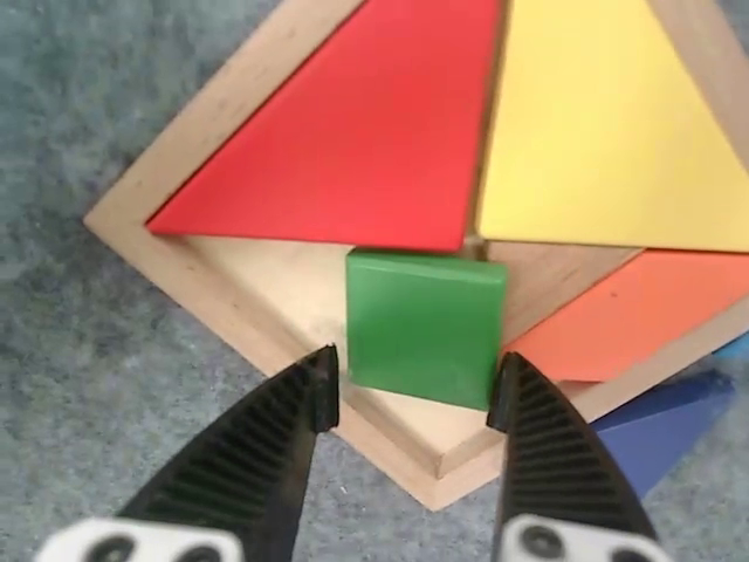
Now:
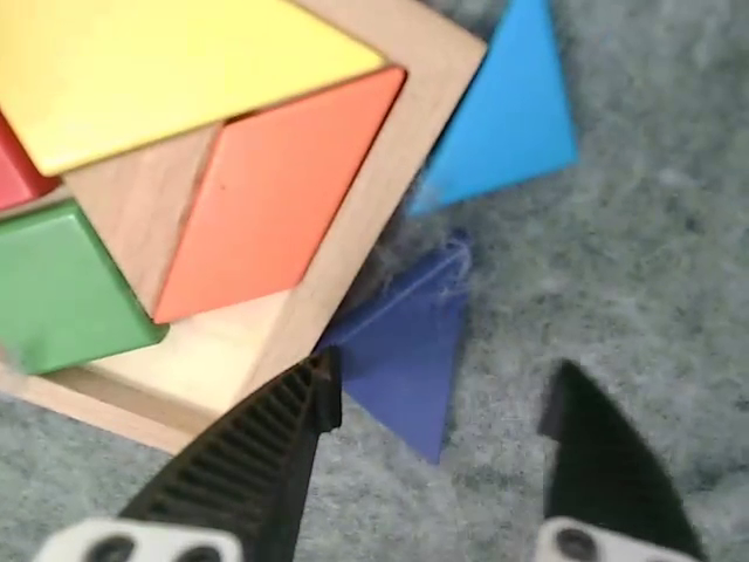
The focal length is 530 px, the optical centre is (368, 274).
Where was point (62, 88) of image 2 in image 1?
[549, 183]
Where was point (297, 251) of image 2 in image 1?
[630, 355]
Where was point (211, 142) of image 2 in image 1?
[628, 259]
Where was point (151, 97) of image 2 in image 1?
[612, 215]
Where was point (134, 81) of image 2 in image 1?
[608, 199]
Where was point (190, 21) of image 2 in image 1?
[680, 177]
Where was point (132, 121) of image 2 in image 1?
[585, 225]
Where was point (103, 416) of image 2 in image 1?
[366, 430]
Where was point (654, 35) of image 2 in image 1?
out of view
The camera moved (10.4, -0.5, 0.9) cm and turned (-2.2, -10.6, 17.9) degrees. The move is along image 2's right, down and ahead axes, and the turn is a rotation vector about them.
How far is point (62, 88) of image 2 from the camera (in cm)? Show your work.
Match in image 1: (549, 183)
Lens distortion: small
With the camera's turn undone = (549, 183) rotated by (2.2, 10.6, -17.9) degrees = (623, 82)
Disparity in x = 623 − 62 = 561 px
Pixels from centre = 623 − 368 = 255 px
Depth = (focal length × move right − pixels from centre × move ahead) ÷ disparity = (530 × 10.4 − 255 × 0.9) ÷ 561 = (5512 − 229.5) ÷ 561 = 5282.5 ÷ 561 = 9.4 cm
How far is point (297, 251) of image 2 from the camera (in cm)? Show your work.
Match in image 1: (630, 355)
Lens distortion: small
With the camera's turn undone = (630, 355) rotated by (2.2, 10.6, -17.9) degrees = (775, 232)
Disparity in x = 775 − 297 = 478 px
Pixels from centre = 775 − 368 = 407 px
Depth = (focal length × move right − pixels from centre × move ahead) ÷ disparity = (530 × 10.4 − 407 × 0.9) ÷ 478 = (5512 − 366.3) ÷ 478 = 5145.7 ÷ 478 = 10.8 cm
